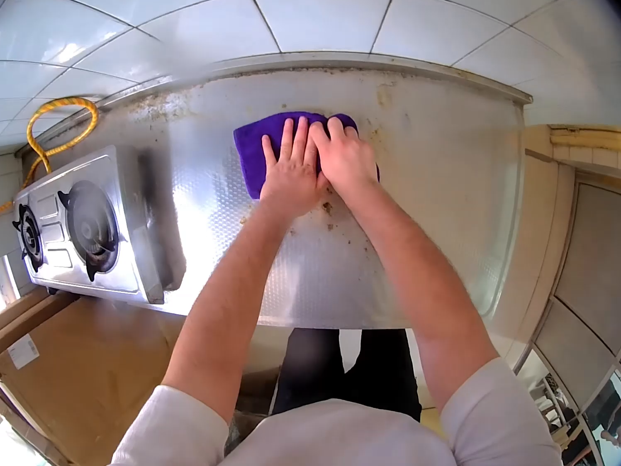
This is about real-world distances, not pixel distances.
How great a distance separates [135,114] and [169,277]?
0.401m

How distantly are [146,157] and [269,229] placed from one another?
36.6cm

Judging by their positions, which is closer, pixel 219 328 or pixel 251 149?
pixel 219 328

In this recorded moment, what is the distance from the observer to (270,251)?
0.342 meters

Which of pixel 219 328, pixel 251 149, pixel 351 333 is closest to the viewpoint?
pixel 219 328

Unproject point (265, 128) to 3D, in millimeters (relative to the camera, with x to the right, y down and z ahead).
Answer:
(-78, -189, 427)

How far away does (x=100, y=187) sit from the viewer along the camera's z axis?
38.8cm

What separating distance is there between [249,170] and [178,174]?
16.2cm

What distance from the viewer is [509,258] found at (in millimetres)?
482

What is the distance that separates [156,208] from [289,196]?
32.6 centimetres

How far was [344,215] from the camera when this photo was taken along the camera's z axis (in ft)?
1.551

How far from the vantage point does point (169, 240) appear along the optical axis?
0.516m

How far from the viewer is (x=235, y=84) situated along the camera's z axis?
0.412 metres

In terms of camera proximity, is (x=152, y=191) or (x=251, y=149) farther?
(x=152, y=191)

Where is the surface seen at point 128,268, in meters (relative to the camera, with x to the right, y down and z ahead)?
(-0.391, 0.075, 0.446)

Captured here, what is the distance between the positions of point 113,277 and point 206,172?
0.336 meters

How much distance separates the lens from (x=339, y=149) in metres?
0.382

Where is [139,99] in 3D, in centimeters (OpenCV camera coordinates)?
(-37.9, -30.7, 42.0)

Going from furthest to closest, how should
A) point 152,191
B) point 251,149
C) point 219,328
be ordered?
1. point 152,191
2. point 251,149
3. point 219,328

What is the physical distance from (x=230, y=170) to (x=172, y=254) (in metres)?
0.245

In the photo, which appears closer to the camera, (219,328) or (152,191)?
(219,328)

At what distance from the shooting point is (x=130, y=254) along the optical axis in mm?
437

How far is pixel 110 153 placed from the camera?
0.363 m
